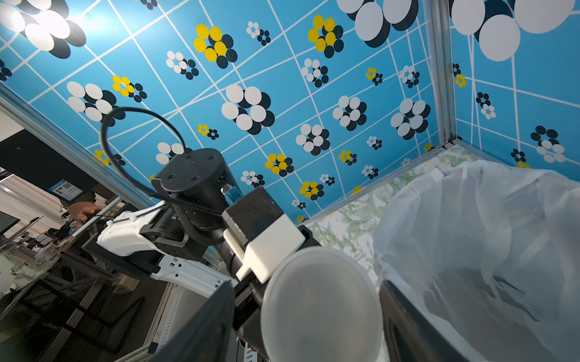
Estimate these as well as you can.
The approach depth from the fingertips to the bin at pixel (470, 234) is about 8.2 inches.
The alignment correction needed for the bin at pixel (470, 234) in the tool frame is 11.3 inches right and 5.9 inches down.
